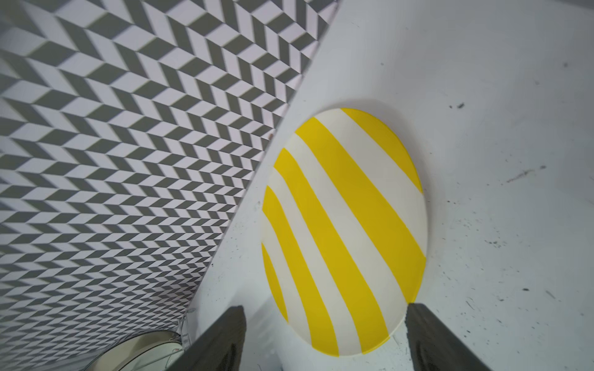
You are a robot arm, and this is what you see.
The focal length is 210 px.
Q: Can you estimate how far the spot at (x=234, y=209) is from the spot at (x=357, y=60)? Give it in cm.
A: approx 35.8 cm
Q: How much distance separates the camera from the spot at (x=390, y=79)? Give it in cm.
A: Close to 20.5 cm.
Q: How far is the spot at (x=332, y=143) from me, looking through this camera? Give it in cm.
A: It's about 24.8 cm away.
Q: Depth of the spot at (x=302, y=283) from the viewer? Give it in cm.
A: Its depth is about 26.3 cm.
